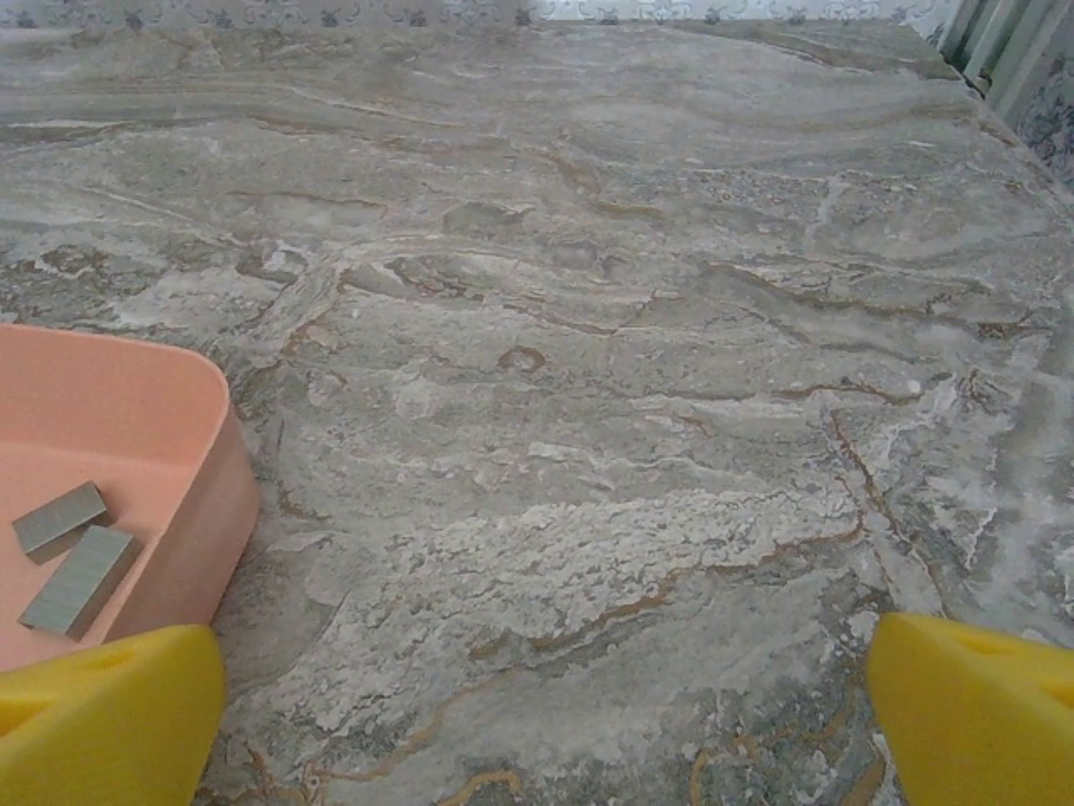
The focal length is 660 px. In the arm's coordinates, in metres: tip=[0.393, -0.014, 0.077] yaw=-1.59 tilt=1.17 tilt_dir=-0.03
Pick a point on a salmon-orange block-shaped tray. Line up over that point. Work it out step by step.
Salmon-orange block-shaped tray: pixel (125, 415)
Going straight down, the gripper lands at: (544, 761)
Gap right in the picture ≈ -0.109 m
Gap up in the picture ≈ 0.078 m
Picture right, in the arm's axes = (cos(yaw), sin(yaw)) = (cos(-1.59), sin(-1.59)) = (-0.019, -1.000)
Picture up, in the arm's axes = (-sin(yaw), cos(yaw)) = (1.000, -0.019)
Move = gap right × picture right + gap up × picture up = -0.109 × (-0.019, -1.000) + 0.078 × (1.000, -0.019) = (0.080, 0.108) m
Target = tip + move = (0.393, -0.014) + (0.080, 0.108) = (0.473, 0.094) m
Length of the move = √(0.080² + 0.108²) = 0.134 m
Already lined up (within 0.02 m)? 0.134 ≥ 0.02, so no
